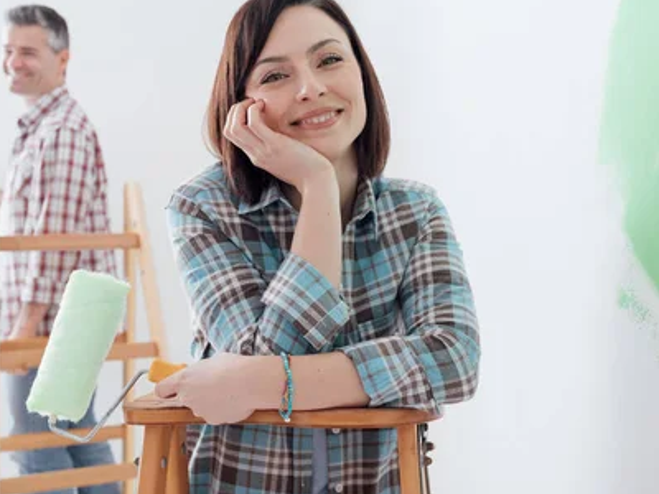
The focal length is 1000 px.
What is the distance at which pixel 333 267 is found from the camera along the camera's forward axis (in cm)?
116

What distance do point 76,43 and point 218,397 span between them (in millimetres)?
2037

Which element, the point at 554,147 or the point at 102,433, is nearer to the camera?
the point at 554,147

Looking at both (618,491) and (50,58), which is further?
(50,58)

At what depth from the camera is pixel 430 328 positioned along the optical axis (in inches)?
45.7

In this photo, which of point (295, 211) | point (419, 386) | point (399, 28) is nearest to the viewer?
point (419, 386)

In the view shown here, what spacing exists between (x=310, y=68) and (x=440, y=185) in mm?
812

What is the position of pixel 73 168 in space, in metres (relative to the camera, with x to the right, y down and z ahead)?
(-0.59, -0.18, 2.31)

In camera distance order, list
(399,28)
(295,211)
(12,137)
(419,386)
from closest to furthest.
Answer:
(419,386), (295,211), (399,28), (12,137)

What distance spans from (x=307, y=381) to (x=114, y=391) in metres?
1.88

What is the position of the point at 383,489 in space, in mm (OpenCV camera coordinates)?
(70, 316, 1302)

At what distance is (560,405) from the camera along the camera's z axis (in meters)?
1.46

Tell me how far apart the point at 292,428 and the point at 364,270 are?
8.7 inches

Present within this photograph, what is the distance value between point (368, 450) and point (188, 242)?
349 millimetres

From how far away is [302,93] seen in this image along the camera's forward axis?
1241 mm

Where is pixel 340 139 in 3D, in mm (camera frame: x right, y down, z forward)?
(14, -137, 1269)

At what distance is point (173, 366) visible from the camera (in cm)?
121

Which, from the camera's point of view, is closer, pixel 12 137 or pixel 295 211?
pixel 295 211

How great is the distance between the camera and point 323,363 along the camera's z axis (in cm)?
110

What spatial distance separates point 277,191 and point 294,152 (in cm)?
9

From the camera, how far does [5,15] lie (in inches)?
98.1

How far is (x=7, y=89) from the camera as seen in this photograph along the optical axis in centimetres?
281

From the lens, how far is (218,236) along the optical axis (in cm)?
124
